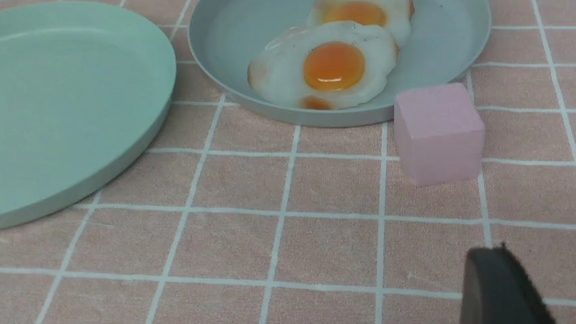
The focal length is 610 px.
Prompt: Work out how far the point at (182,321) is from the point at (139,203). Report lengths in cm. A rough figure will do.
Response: 7

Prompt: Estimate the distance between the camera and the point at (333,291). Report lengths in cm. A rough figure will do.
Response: 26

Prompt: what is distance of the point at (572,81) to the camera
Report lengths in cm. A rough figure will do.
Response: 34

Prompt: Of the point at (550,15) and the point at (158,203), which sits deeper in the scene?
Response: point at (550,15)

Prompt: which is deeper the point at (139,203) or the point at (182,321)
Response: point at (139,203)

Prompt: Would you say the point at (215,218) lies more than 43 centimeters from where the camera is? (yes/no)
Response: No

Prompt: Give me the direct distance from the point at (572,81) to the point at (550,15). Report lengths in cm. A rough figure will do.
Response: 7

